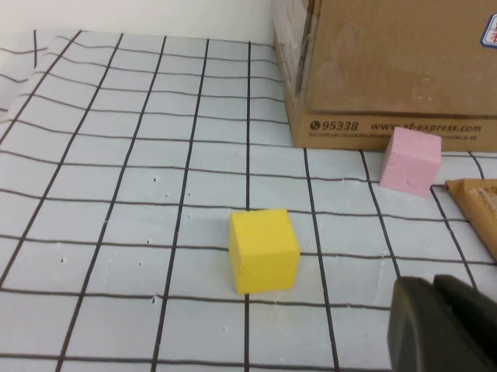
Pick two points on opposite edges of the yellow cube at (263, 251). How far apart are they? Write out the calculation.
Actual span ≈ 5.1 cm
Endpoints: (259, 210), (268, 290)
Span in pixels = √((268 − 259)² + (290 − 210)²) = 81 px
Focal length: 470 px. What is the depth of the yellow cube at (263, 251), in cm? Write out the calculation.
Depth = focal length × actual span ÷ span in pixels = 470 × 5.1 ÷ 81 = 29.6 cm
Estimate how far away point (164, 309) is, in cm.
28.6
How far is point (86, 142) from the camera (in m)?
0.412
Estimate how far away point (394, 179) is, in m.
0.379
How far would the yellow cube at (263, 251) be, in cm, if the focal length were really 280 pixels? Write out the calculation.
Depth = focal length × actual span ÷ span in pixels = 280 × 5.1 ÷ 81 = 17.6 cm
